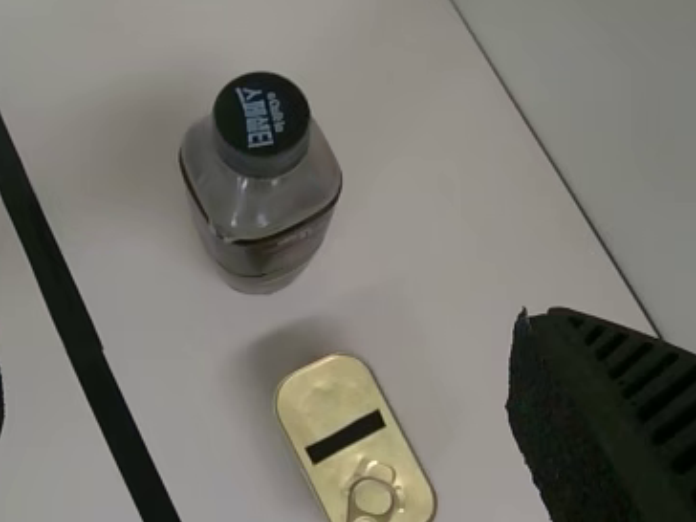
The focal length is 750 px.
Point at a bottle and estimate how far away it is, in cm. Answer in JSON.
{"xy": [259, 165], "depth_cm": 29.7}
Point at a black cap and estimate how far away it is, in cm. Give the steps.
Location: (262, 113)
Endpoints: (261, 73), (261, 174)
Size in pixels = 174 - 73 = 101 px
True size ≈ 4.1 cm
Depth = focal length × true size / size in pixels = 750 × 4.1 / 101 = 30.4 cm
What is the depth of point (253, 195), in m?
0.318
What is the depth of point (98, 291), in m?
0.441
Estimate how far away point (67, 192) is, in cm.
45.6
